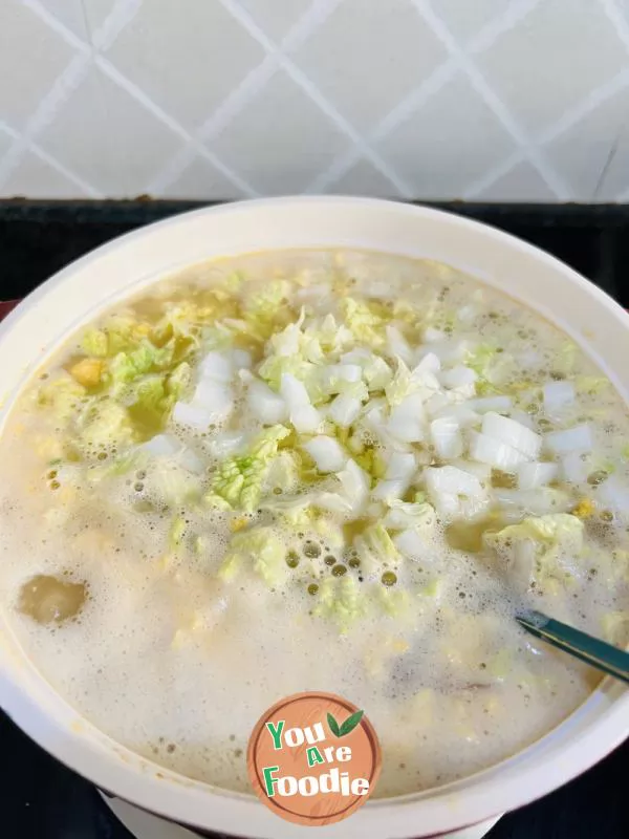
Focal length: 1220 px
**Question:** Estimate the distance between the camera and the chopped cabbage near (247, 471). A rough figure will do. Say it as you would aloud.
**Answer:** forty-three centimetres

